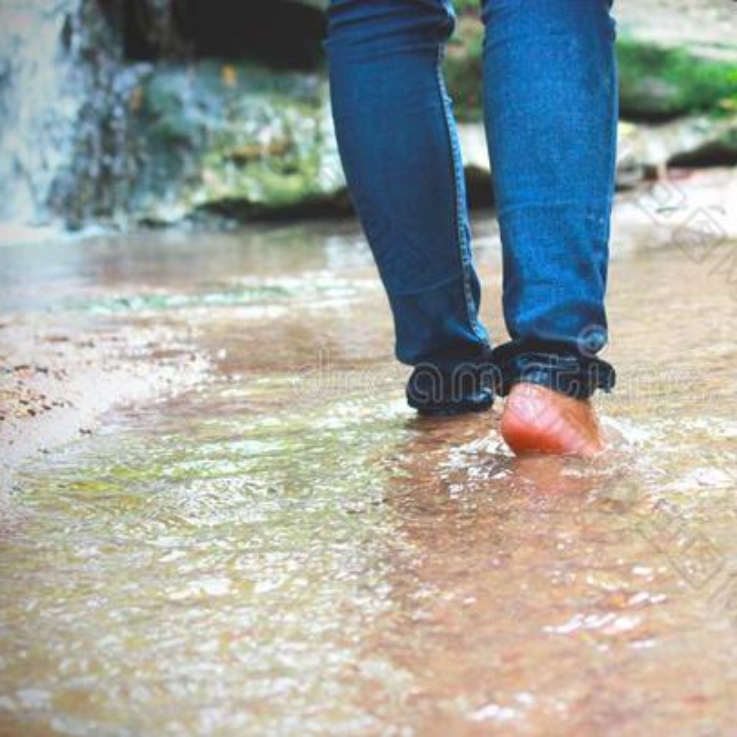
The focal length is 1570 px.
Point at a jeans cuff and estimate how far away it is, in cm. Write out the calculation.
Location: (552, 370)
Endpoints: (494, 361), (614, 377)
Span in the image = √((614 - 494)² + (377 - 361)²) = 121 px
Physical span ≈ 12.5 cm
Distance from the camera = focal length · physical span / span in the image = 1570 · 12.5 / 121 = 162.2 cm
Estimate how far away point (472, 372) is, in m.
1.841
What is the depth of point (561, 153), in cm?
162.0
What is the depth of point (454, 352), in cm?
182.4
